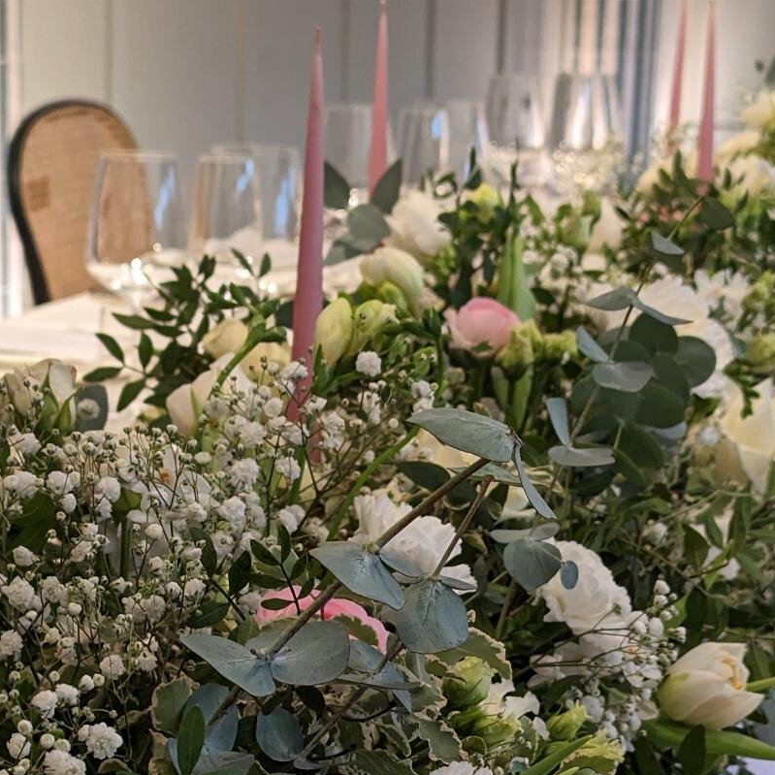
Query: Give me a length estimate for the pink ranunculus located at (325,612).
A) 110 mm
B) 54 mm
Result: B
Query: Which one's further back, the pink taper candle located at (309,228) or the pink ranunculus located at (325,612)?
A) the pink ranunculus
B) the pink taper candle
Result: B
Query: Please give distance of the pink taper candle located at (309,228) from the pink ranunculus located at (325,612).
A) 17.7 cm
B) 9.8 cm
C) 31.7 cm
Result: C
